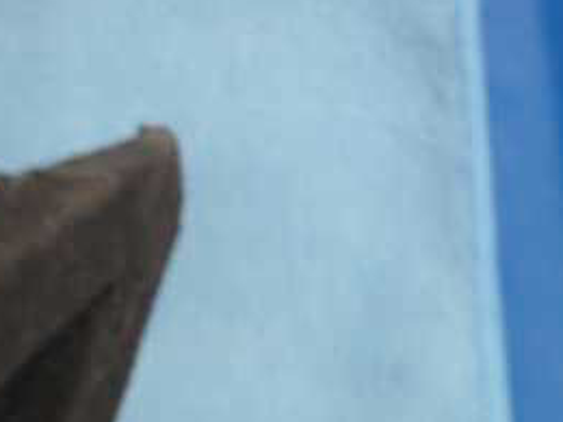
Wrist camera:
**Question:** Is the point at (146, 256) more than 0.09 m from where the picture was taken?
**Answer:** yes

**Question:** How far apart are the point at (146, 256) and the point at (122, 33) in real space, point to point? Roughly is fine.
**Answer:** 0.12 m

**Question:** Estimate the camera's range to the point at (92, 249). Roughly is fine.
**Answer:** 0.14 m

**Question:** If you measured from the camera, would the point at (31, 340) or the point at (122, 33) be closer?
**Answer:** the point at (31, 340)

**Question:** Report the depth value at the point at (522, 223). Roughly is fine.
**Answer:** 0.25 m

